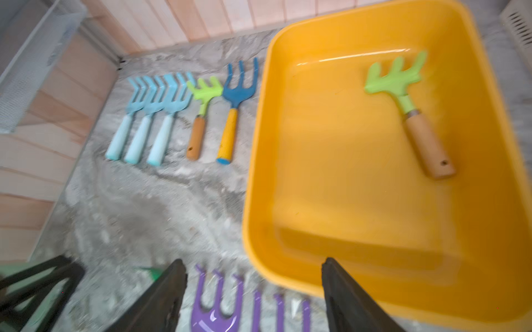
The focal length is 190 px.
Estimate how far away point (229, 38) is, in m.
0.47
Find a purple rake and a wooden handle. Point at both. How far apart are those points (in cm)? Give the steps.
Purple rake: pixel (206, 322), depth ≈ 26.1 cm
Wooden handle: pixel (438, 166), depth ≈ 22.0 cm
Offset across the image ≈ 35.3 cm
Depth offset = 26.1 − 22.0 = 4.1 cm
Straight-line distance = √(offset across the image² + depth offset²) = √(35.3² + 4.1²) = 35.5 cm
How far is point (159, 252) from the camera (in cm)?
32.4
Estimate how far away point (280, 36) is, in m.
0.30
